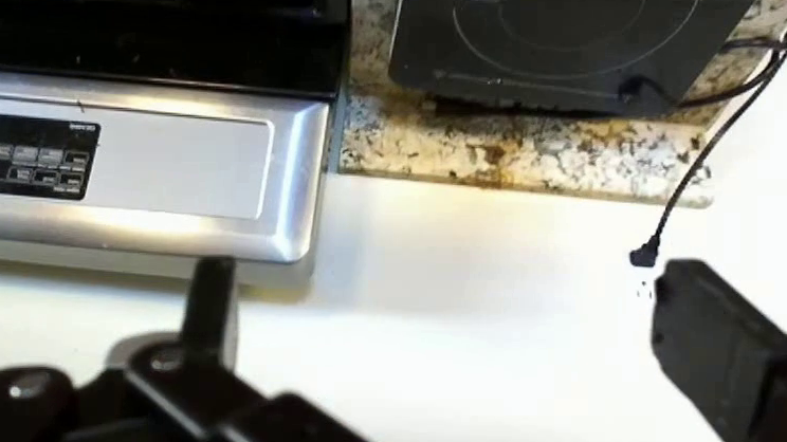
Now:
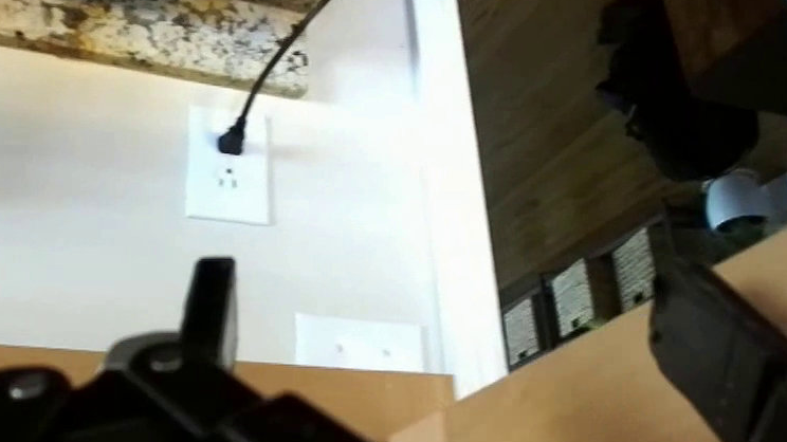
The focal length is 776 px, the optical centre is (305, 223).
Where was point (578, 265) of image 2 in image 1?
out of view
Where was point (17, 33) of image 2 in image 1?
[450, 173]
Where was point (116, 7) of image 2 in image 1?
[528, 141]
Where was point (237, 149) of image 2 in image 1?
[650, 262]
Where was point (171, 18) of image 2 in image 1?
[576, 145]
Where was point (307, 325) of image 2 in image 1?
hidden
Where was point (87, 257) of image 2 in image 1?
[523, 364]
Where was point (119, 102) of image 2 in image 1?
[536, 224]
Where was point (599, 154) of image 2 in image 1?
out of view
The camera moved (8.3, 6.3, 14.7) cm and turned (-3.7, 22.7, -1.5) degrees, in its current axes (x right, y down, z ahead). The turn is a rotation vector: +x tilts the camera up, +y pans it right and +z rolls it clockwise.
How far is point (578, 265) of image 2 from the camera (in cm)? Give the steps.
Same point in image 1: out of view, so can't triangulate
Depth by eye ≈ 377.2 cm
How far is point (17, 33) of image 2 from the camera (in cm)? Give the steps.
Same point in image 1: (450, 173)
Lens distortion: small
Corrected for the turn = (450, 173) rotated by (3.7, -22.7, 1.5) degrees = (140, 121)
Shift in x = 140 - 17 = 123 px
Pixels from centre = 140 - 305 = -165 px
Depth = (focal length × move right - pixels from centre × move ahead) / shift = (776 × 8.3 - (-165) × 14.7) / 123 = (6440.8 - (-2425.5)) / 123 = 8866.3 / 123 = 72.1 cm
